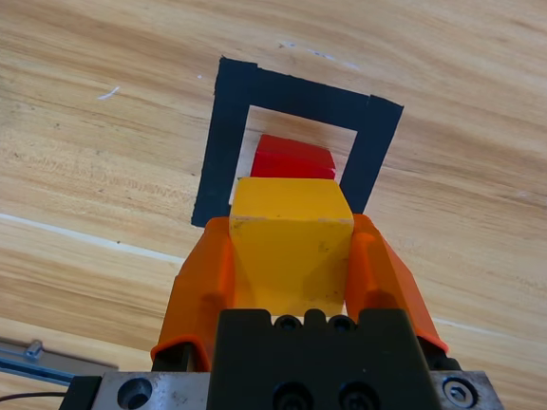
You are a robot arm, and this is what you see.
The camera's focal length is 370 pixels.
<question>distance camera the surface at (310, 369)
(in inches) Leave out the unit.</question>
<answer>2.7</answer>
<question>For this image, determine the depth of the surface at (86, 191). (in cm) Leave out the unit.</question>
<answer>23.4</answer>
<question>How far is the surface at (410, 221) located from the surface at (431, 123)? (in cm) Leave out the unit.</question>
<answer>6.1</answer>
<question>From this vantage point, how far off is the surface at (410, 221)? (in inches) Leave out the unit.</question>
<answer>9.1</answer>
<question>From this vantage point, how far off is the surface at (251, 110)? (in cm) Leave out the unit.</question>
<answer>20.9</answer>
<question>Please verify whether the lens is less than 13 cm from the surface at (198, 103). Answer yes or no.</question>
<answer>No.</answer>
